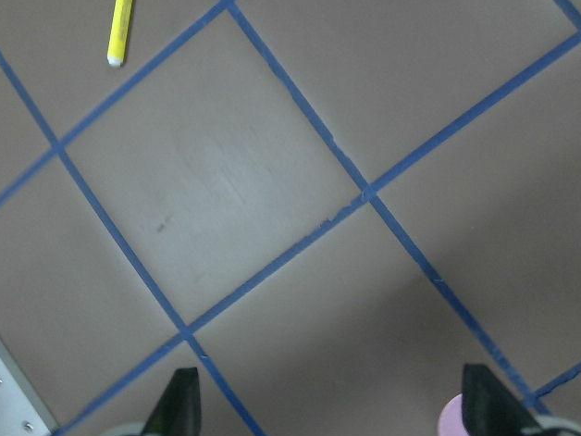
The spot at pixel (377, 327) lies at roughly 41.6 cm from the camera.
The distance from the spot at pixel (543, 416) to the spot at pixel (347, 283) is 21.5 cm.
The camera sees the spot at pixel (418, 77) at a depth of 40.6 cm.
